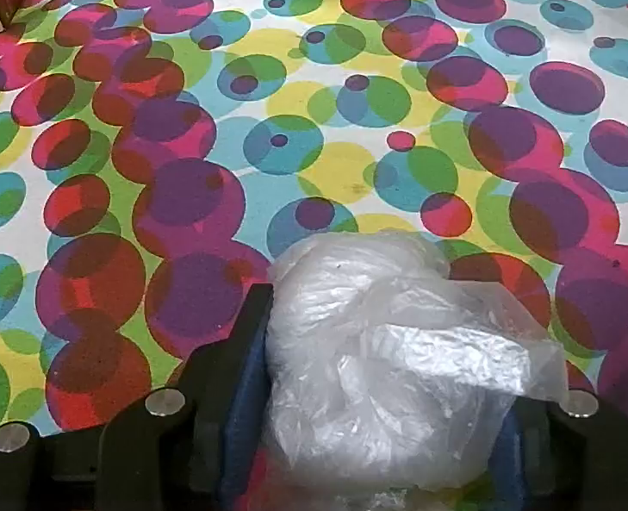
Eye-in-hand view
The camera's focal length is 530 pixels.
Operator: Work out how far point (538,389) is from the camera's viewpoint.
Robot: around 81 millimeters
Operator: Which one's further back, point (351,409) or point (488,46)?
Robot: point (488,46)
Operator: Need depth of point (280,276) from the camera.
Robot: around 111 millimeters
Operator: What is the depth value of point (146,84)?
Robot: around 180 millimeters
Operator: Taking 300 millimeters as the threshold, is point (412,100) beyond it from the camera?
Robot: nope
